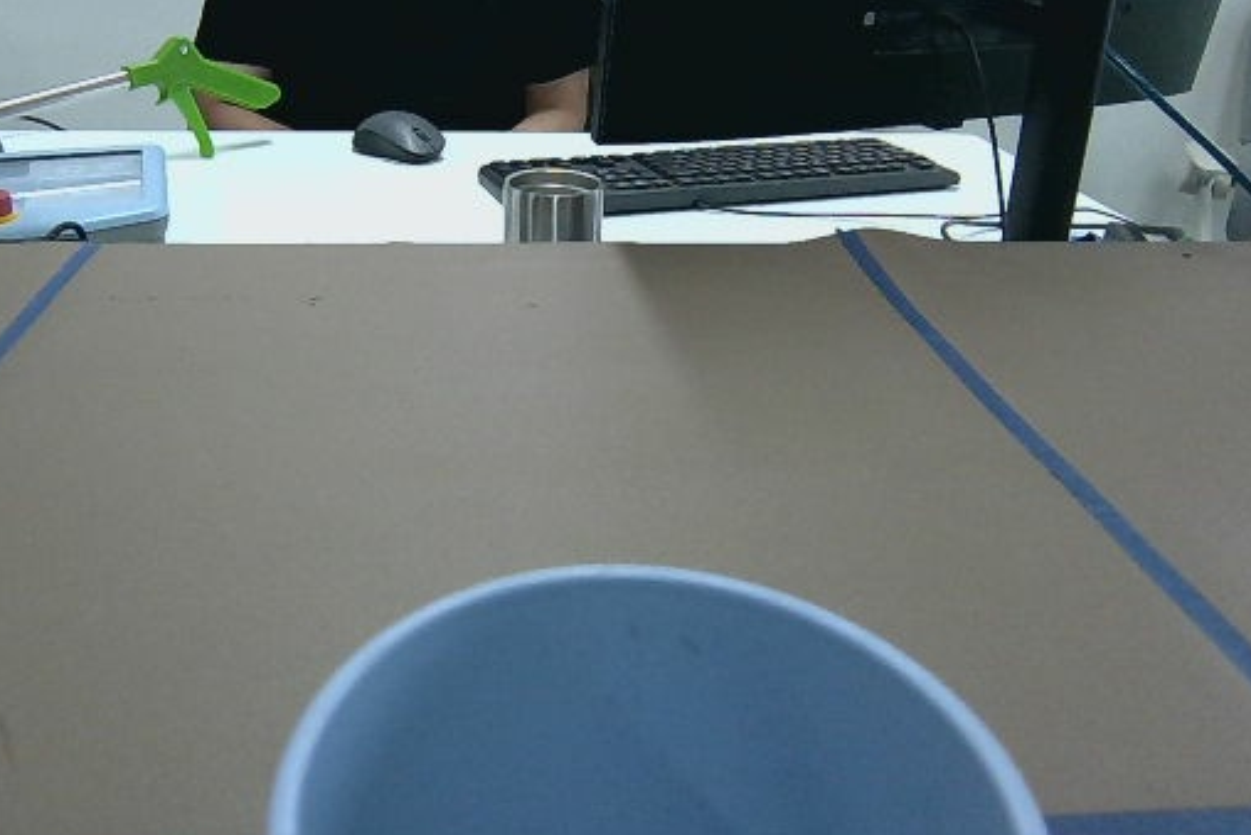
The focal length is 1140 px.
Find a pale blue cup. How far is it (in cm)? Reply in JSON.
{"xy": [597, 754], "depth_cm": 15.8}
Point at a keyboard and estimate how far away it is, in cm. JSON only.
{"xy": [754, 171], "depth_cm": 107.2}
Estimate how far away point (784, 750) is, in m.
0.149
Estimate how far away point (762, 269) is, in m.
0.579
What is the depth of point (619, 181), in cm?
103.4
